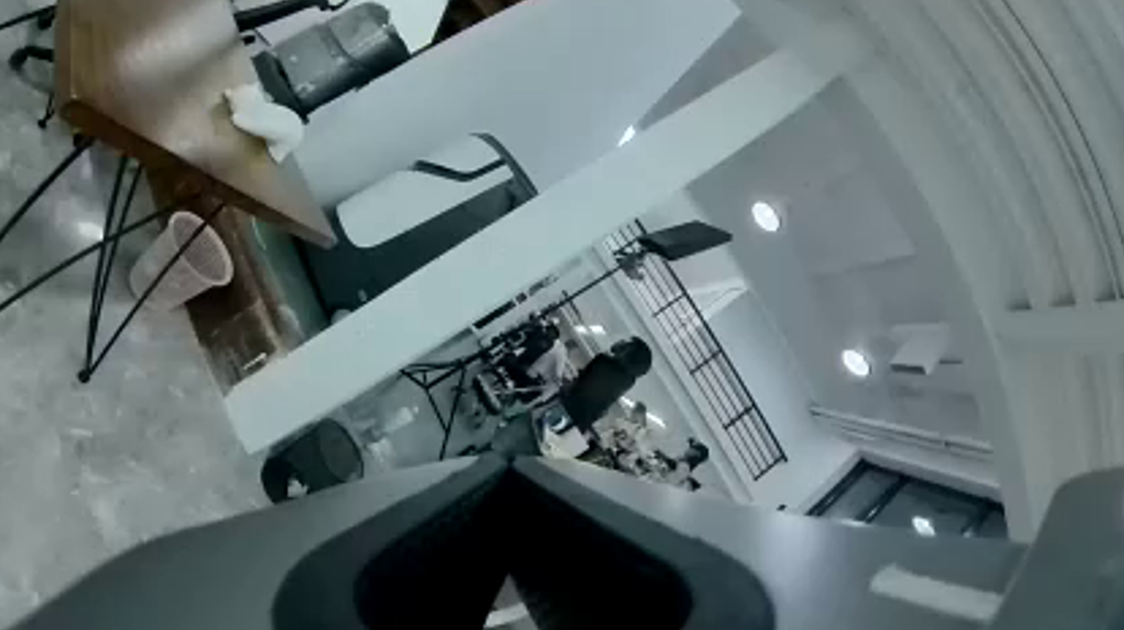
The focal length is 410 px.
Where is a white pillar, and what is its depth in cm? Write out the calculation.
Pixel: (663, 158)
Edges: (509, 216), (545, 273)
Apparent span = √((545 - 509)² + (273 - 216)²) = 67 px
Real span ≈ 21.0 cm
Depth = focal length × real span / apparent span = 410 × 21.0 / 67 = 128.5 cm
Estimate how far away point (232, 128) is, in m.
0.58
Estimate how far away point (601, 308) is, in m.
7.09
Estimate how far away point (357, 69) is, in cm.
264.9
